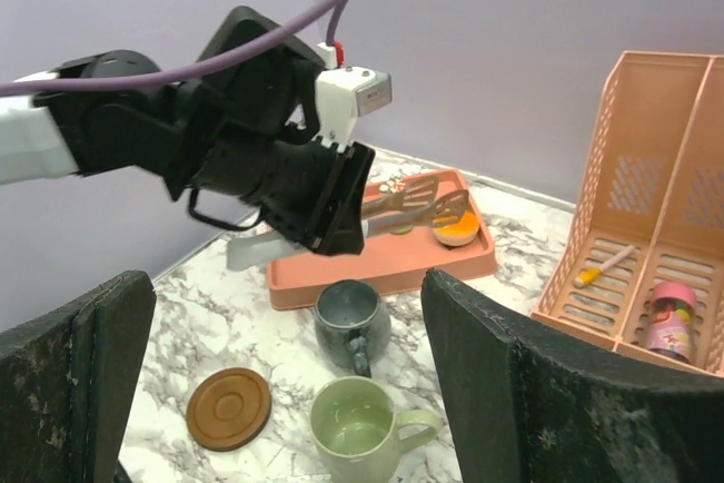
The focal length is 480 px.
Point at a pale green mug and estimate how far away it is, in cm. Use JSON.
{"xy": [356, 424], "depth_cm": 53.3}
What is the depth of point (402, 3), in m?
0.792
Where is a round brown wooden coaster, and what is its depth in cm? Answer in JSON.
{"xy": [228, 405], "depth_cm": 60.7}
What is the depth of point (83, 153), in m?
0.306
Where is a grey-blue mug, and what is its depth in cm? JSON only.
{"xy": [353, 318], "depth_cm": 59.3}
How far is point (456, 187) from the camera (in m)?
0.828
